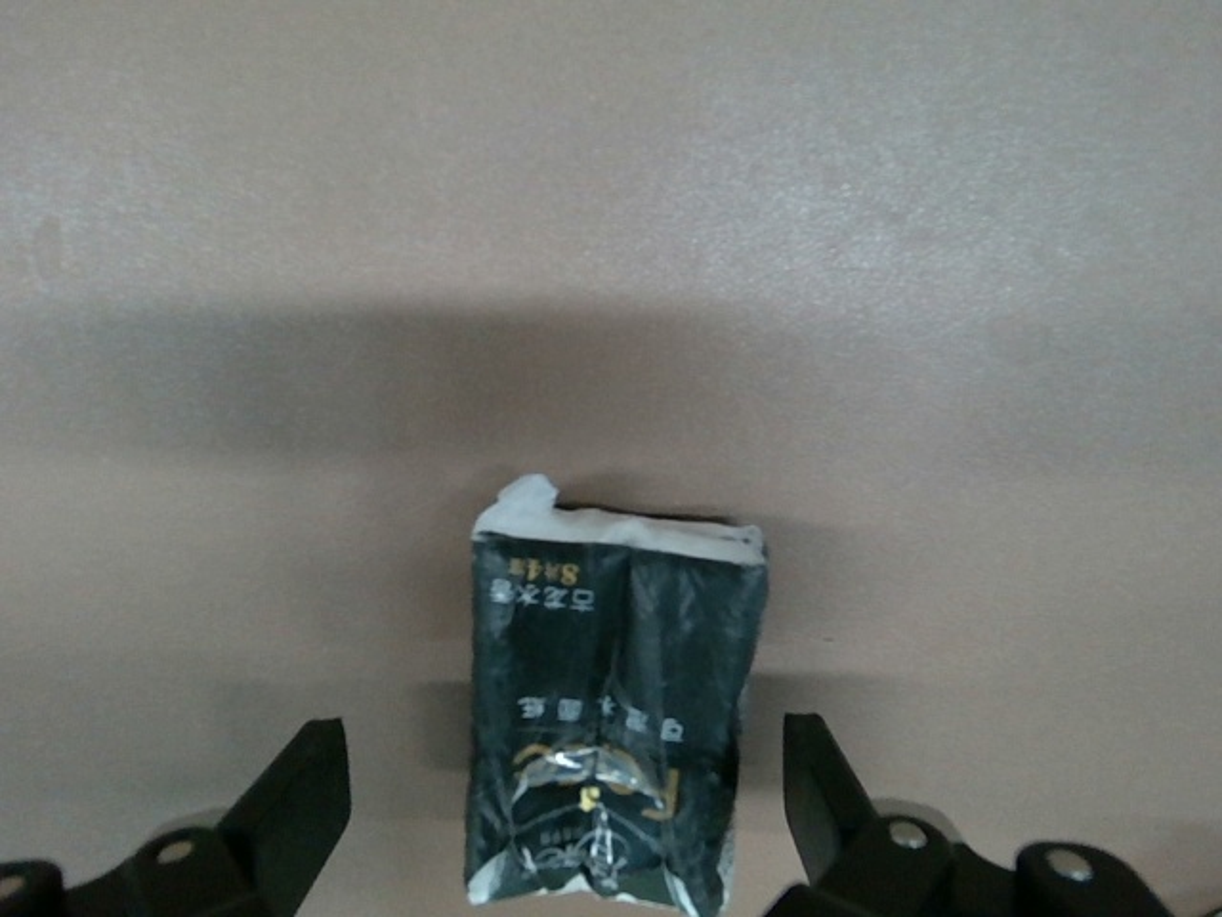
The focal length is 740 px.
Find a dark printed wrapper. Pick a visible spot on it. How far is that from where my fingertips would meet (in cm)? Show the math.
Where the fingertips would meet: pixel (566, 730), depth ≈ 16.4 cm
Dark printed wrapper: pixel (617, 717), depth ≈ 12.6 cm
Forward = object depth - fingertip depth = 12.6 - 16.4 = -3.8 cm
Right of the fingertips ≈ 1.1 cm
Down from the fingertips ≈ -1.6 cm
Straight-line distance = sqrt(forward^2 + right^2 + down^2) = sqrt((-3.8)^2 + 1.1^2 + (-1.6)^2) = 4.3 cm
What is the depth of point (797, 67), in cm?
12.8
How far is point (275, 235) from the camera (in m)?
0.136
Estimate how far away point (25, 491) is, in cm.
14.8
